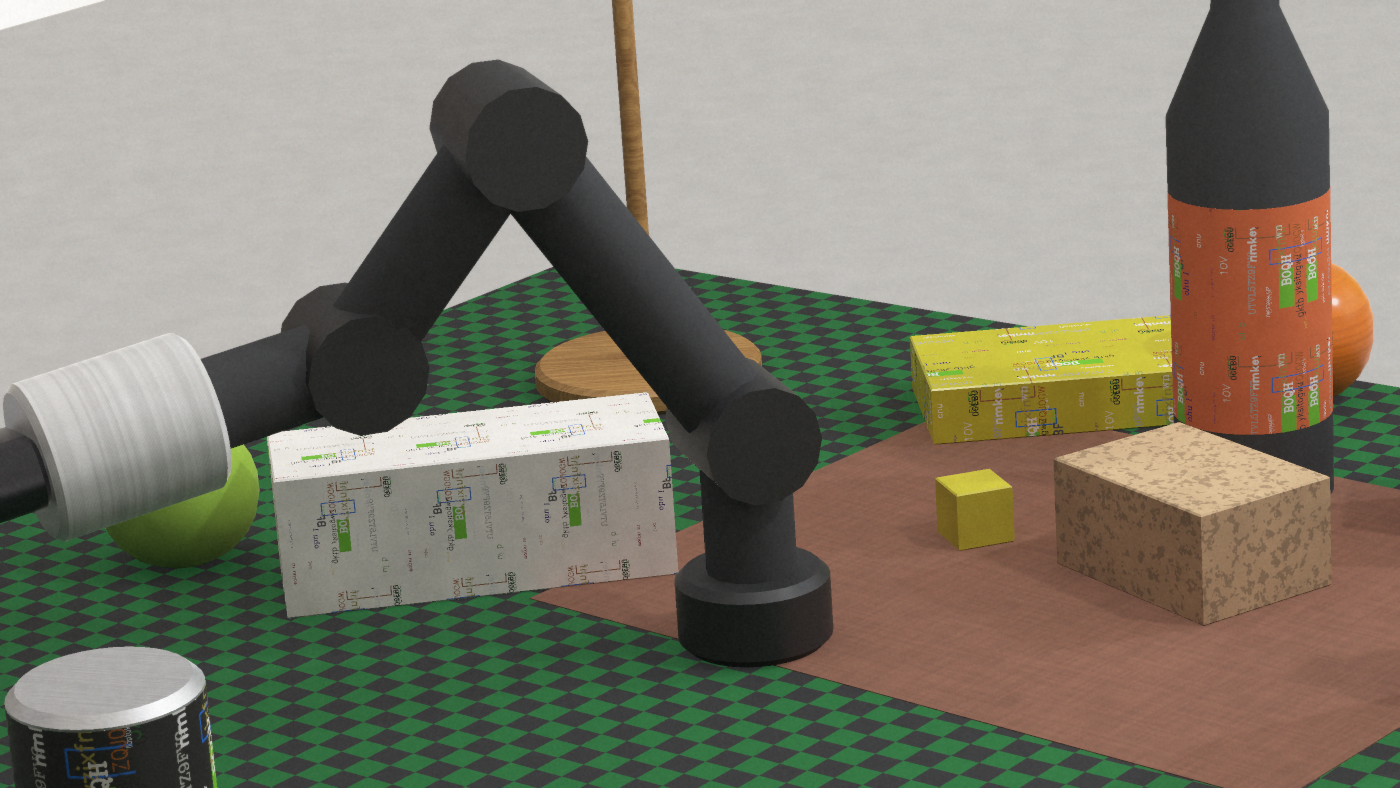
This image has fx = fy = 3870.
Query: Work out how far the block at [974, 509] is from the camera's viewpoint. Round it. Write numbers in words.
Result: One hundred eighty-one centimetres
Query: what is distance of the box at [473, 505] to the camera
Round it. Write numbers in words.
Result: One hundred seventy-eight centimetres
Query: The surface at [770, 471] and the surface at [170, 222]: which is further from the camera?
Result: The surface at [170, 222]
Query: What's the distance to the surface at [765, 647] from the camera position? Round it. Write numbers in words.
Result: One hundred sixty-nine centimetres
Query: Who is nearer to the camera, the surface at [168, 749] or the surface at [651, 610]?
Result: The surface at [168, 749]
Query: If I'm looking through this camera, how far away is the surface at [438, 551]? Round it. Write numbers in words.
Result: One hundred seventy-nine centimetres
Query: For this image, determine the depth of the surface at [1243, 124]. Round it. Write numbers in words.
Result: One hundred seventy-eight centimetres
